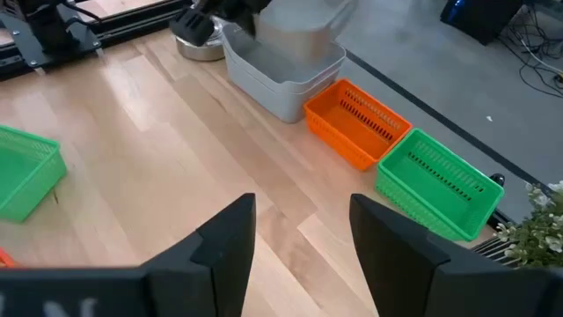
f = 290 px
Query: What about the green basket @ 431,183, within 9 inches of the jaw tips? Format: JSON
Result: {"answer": false}
